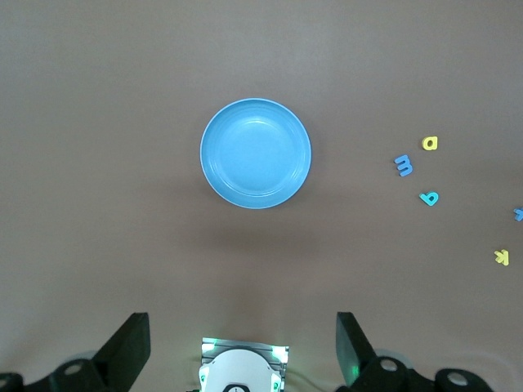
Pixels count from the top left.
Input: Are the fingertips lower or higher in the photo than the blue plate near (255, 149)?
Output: lower
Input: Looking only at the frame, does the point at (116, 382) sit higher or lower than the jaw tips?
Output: lower
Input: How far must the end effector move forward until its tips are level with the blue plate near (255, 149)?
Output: 0.429 meters
